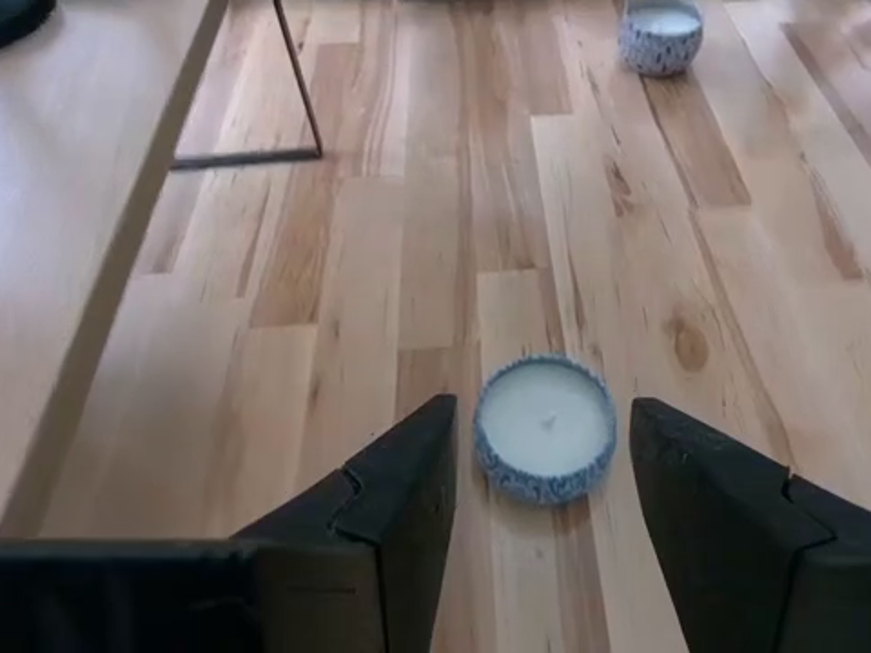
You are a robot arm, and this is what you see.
**Is the white candle at pixel x=545, y=401 at a distance of less than 20cm from the tips of the gripper fingers? Write 1 for yes and 0 for no.**
1

